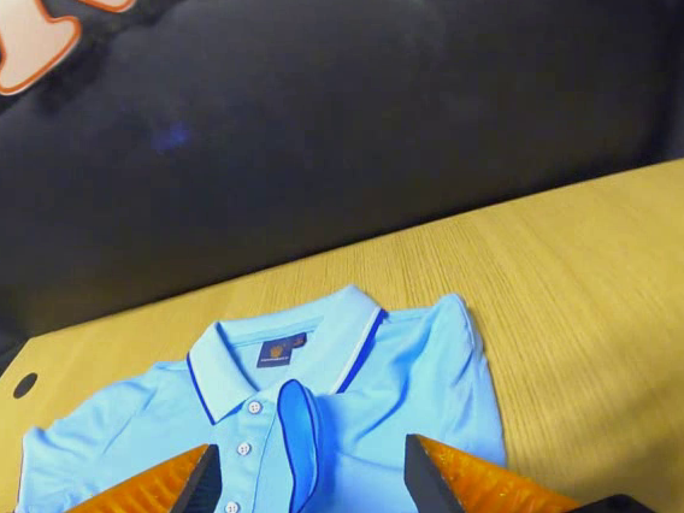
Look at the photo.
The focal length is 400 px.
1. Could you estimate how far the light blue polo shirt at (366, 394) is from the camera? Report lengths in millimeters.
Approximately 224 mm.
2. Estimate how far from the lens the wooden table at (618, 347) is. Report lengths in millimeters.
Looks like 189 mm.
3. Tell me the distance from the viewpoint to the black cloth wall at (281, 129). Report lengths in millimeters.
About 316 mm from the camera.
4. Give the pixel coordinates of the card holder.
I can't tell, because I don't see any card holder.
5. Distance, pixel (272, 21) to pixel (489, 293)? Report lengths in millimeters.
Looks like 297 mm.
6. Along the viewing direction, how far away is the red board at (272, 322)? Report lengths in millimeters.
This image doesn't seem to have a red board in it.
